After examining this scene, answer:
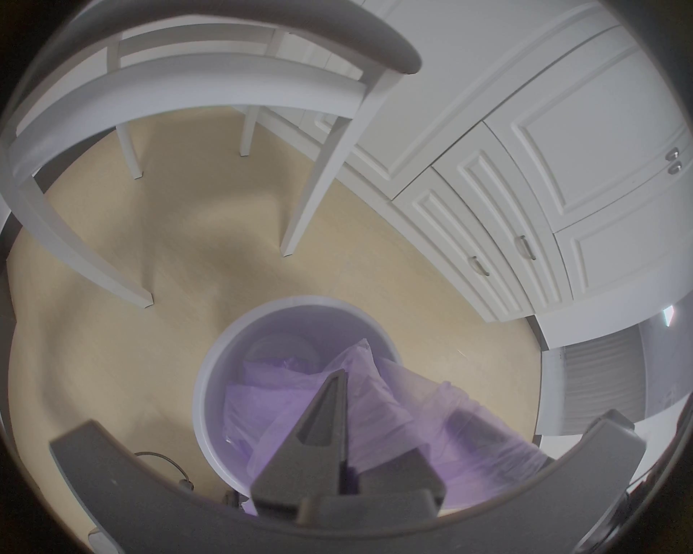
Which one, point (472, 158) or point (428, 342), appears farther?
point (428, 342)

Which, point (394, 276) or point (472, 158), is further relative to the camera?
point (394, 276)

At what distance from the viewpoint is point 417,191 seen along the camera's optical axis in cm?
52.3

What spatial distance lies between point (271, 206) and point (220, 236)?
0.161 metres

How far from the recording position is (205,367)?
0.124 m

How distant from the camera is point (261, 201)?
0.463 metres

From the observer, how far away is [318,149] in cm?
55.9

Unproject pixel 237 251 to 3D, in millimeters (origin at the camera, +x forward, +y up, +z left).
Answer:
(393, 59, 251)

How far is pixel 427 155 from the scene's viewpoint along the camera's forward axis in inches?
16.84

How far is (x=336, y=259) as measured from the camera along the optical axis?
51.7cm

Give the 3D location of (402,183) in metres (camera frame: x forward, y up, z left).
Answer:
(0.525, 0.291, -0.175)

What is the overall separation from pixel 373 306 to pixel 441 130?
504 millimetres

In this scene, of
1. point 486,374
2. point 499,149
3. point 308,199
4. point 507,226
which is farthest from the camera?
point 486,374

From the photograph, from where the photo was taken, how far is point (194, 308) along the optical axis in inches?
12.31

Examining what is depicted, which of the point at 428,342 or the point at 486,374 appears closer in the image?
the point at 428,342

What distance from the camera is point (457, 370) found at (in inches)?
23.91

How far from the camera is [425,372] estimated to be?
53.5 cm

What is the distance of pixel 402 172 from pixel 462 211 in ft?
0.715

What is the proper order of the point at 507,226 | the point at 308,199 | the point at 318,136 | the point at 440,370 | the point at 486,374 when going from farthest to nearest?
the point at 486,374 → the point at 440,370 → the point at 318,136 → the point at 507,226 → the point at 308,199

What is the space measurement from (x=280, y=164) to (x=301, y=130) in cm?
14.1

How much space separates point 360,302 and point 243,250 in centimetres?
32.7

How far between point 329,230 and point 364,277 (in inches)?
6.76

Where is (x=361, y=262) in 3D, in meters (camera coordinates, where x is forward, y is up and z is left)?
(0.555, 0.045, -0.047)
